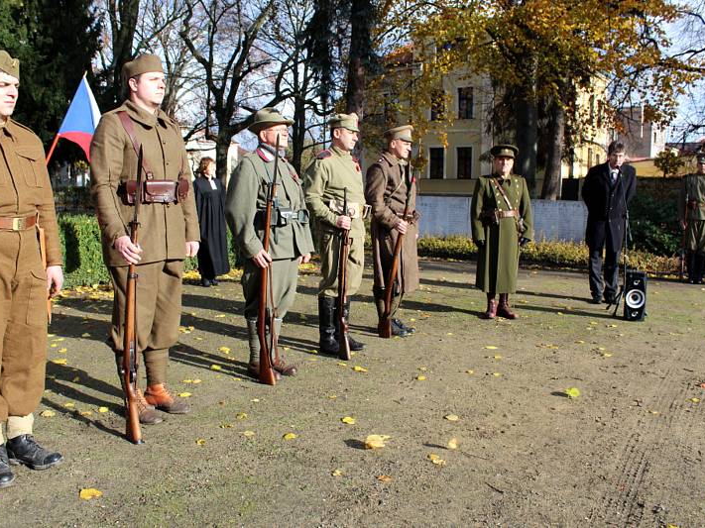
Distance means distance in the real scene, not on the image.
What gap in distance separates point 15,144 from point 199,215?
7.11 m

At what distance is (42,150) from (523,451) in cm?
325

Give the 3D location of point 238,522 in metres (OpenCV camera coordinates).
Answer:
(-0.53, 1.19, 3.22)

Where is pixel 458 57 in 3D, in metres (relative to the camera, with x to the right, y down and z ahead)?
(3.31, -6.45, 21.97)

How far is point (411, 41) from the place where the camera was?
24.8 m

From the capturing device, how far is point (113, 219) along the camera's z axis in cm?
414

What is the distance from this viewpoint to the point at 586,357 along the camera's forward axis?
653 centimetres

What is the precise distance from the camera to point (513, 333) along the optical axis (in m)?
7.57

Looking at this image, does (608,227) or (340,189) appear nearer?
(340,189)

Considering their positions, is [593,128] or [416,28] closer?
[416,28]

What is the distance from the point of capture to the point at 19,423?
3.83 meters

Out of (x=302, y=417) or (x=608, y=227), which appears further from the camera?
(x=608, y=227)

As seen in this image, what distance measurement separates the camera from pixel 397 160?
718cm

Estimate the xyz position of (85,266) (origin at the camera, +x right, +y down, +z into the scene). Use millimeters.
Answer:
(-4032, 45, 10494)

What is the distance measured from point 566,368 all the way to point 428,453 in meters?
2.50

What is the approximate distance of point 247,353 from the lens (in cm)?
652

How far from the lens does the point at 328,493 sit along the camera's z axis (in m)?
3.53

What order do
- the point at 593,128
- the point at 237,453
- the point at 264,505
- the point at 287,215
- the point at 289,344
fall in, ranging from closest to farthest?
the point at 264,505, the point at 237,453, the point at 287,215, the point at 289,344, the point at 593,128

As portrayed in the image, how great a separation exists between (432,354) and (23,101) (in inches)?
609

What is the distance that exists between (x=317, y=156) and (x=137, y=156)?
2.30 metres

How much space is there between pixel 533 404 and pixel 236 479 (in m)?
2.38

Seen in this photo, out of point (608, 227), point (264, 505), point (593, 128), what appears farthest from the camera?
point (593, 128)

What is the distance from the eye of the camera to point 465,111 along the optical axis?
48.0m
